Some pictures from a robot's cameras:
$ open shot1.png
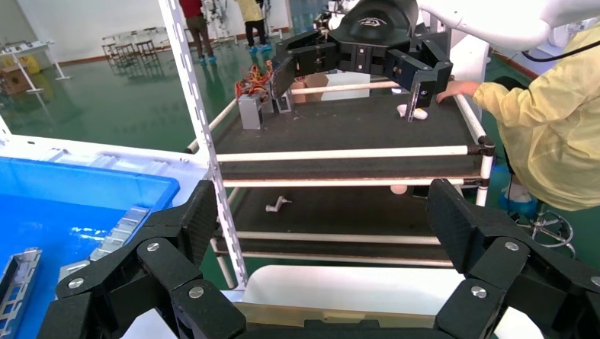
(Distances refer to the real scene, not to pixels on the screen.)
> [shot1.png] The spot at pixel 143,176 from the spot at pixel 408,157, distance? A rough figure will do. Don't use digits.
Thirty-four inches.
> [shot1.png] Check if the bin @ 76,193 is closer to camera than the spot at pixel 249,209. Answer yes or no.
Yes.
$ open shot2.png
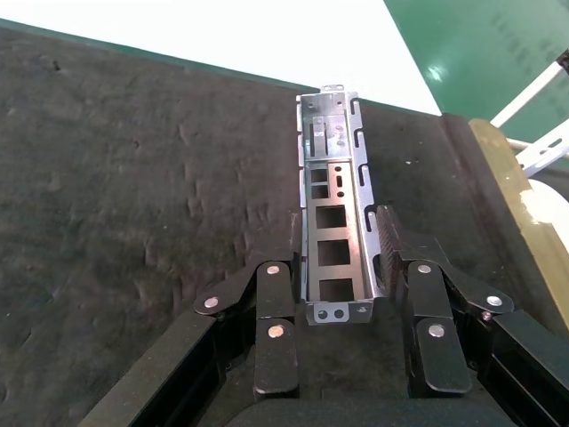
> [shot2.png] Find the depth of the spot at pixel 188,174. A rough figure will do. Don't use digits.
Seven inches.
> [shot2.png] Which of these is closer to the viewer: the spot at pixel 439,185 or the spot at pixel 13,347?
The spot at pixel 13,347.
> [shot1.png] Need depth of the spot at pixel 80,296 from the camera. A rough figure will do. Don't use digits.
Three inches.
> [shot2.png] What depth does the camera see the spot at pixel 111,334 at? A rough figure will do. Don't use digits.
Five inches.
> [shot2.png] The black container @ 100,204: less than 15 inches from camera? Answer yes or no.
Yes.
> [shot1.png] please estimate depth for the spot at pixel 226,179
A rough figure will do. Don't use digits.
Fifty-one inches.
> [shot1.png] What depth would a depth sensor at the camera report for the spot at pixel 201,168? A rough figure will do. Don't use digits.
Twenty-six inches.
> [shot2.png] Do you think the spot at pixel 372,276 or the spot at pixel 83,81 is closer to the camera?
The spot at pixel 372,276.
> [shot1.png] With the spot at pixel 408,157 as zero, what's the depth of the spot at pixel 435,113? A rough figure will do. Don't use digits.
Ten inches.
